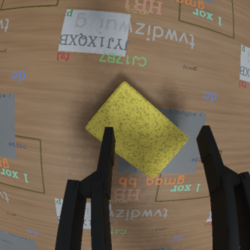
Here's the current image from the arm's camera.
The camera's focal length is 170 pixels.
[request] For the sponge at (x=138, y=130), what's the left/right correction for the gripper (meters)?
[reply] left by 0.014 m
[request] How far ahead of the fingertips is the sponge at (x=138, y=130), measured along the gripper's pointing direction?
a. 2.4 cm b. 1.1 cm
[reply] a
